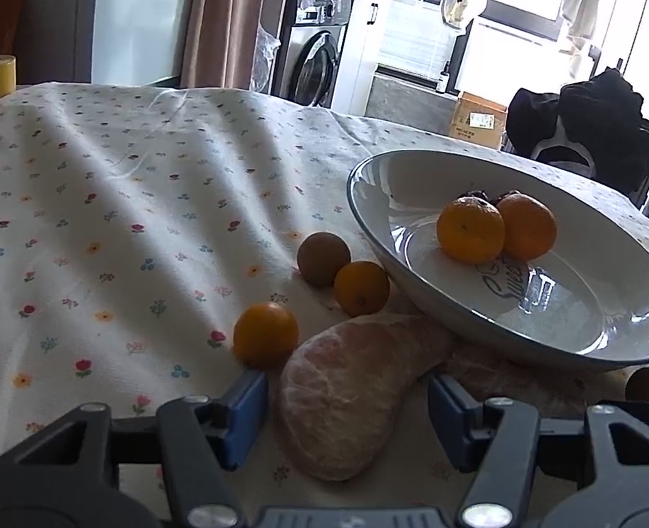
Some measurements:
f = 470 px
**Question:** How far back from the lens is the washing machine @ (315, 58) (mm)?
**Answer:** 1758

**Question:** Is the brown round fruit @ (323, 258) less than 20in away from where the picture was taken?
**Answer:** Yes.

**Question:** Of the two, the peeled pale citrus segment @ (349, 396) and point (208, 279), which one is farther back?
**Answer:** point (208, 279)

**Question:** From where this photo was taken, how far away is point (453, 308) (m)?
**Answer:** 0.173

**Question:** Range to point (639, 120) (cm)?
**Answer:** 99.4

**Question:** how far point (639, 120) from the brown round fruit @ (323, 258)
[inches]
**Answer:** 47.1

